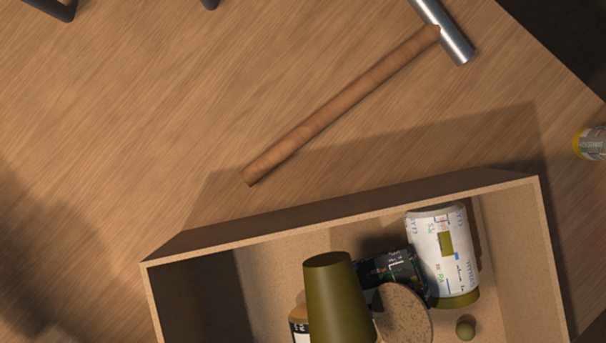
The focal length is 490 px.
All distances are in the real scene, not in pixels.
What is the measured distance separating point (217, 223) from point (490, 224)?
352 mm

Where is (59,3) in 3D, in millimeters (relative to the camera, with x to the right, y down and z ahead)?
(-295, -204, 595)

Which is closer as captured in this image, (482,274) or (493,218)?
(493,218)

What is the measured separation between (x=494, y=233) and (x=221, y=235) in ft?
1.112

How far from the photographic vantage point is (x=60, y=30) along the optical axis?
63.3 centimetres

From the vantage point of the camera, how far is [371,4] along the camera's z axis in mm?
634

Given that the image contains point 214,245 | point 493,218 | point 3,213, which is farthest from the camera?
point 3,213

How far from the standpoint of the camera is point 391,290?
1.839ft

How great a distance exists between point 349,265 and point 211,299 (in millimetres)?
226

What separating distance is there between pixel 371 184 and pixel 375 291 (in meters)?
0.142

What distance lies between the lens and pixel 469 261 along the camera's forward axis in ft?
1.914

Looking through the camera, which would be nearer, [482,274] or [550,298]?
[550,298]

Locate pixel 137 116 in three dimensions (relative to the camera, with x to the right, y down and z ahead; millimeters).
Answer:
(-216, -72, 641)

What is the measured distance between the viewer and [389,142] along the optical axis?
2.116ft

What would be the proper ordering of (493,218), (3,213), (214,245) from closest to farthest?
1. (214,245)
2. (493,218)
3. (3,213)

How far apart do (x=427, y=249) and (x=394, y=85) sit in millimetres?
215

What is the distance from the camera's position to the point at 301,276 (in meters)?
0.652

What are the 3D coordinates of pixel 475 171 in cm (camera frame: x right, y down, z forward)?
(21.2, 0.0, 60.2)

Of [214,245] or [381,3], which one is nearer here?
[214,245]

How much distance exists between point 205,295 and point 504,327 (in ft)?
1.319

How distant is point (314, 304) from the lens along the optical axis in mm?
521

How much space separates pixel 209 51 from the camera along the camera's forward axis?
2.087ft

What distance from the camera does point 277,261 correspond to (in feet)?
2.135
